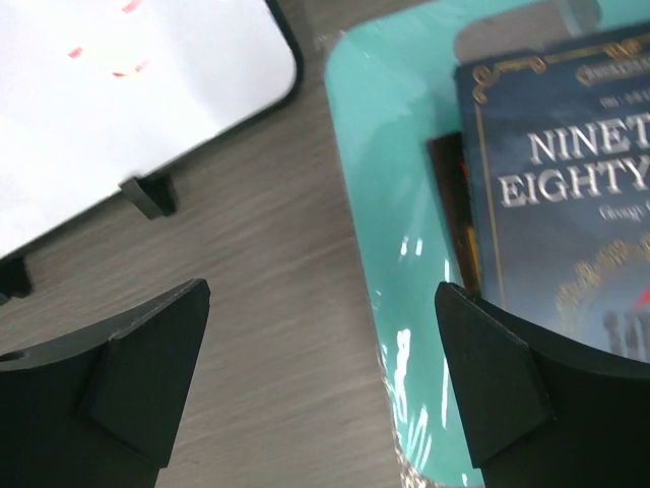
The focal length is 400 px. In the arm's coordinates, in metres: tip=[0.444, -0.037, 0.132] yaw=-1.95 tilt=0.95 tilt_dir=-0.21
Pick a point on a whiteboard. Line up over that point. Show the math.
Whiteboard: at (116, 86)
Spot straight below the gripper: (362, 281)
Offset right in the image ≈ -0.134 m
Offset up in the image ≈ 0.113 m
Image right, in the arm's axes = (cos(yaw), sin(yaw)) = (cos(-1.95), sin(-1.95)) = (-0.370, -0.929)
Image up, in the arm's axes = (-sin(yaw), cos(yaw)) = (0.929, -0.370)
Move = offset right · image right + offset up · image up = -0.134 · (-0.370, -0.929) + 0.113 · (0.929, -0.370) = (0.155, 0.083) m
Target = tip + move = (0.444, -0.037) + (0.155, 0.083) = (0.599, 0.046) m
Length of the move = √(0.155² + 0.083²) = 0.176 m
Lined up before moving (within 0.02 m)? 0.176 ≥ 0.02, so no
